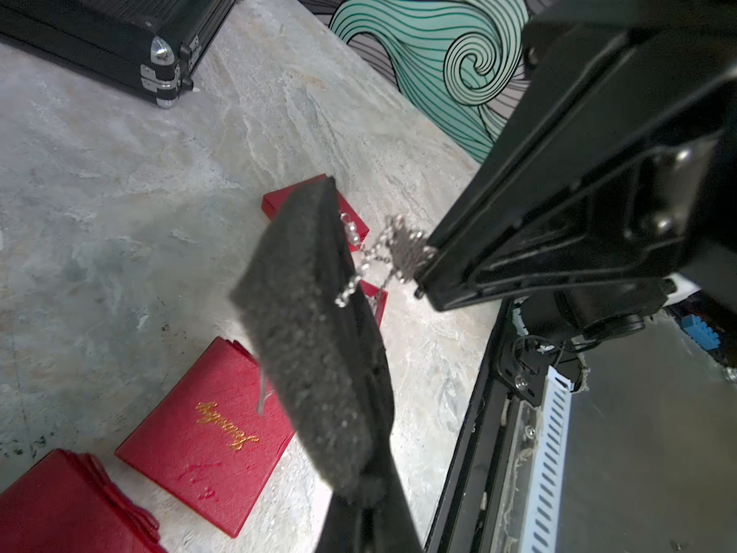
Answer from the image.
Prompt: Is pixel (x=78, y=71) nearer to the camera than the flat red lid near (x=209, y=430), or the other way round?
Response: flat red lid near (x=209, y=430)

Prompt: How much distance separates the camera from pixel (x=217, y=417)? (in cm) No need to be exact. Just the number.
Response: 20

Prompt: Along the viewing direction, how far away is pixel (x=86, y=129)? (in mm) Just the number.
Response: 289

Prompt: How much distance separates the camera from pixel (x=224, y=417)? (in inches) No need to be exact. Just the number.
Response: 8

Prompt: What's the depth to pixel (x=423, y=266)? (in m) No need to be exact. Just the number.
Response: 0.10

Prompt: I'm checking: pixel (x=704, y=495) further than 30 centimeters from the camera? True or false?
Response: True

